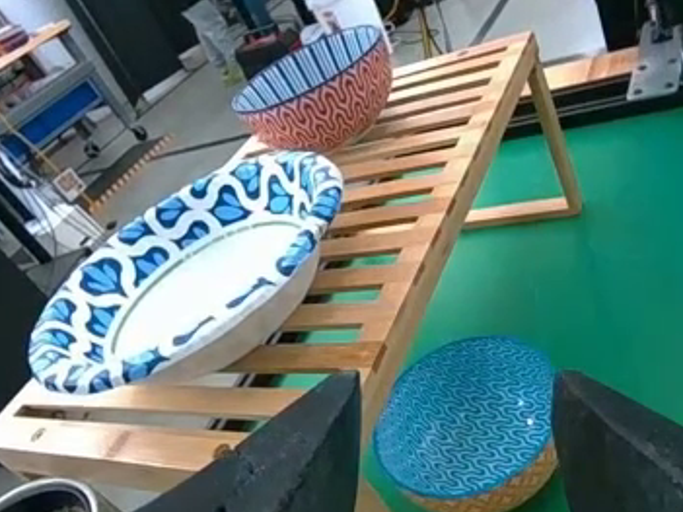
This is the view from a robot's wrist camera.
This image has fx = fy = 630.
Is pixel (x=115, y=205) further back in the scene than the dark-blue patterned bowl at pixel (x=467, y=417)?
Yep
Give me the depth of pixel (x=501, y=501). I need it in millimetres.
Approx. 332 mm
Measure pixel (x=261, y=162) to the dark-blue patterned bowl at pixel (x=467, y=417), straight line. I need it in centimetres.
Approx. 21.0 cm
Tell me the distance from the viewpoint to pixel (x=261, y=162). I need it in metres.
Approx. 0.386 m
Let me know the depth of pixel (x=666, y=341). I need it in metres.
Approx. 0.418 m
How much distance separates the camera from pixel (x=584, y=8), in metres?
Approx. 3.034 m
